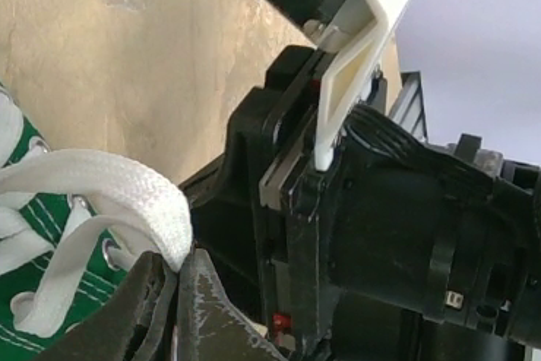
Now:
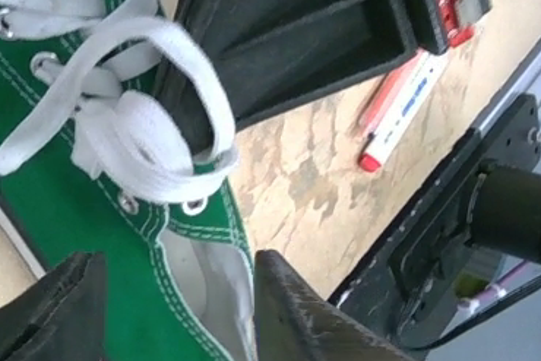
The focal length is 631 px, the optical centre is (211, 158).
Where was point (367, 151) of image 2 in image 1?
hidden
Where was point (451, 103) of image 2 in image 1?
hidden
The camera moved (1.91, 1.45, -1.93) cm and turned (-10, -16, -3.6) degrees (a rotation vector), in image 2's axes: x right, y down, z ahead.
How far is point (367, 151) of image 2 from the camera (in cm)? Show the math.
Same point in image 1: hidden, so can't triangulate
Depth by eye ≈ 37.1 cm
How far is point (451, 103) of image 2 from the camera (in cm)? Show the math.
Same point in image 1: hidden, so can't triangulate
Depth by eye ≈ 43.7 cm
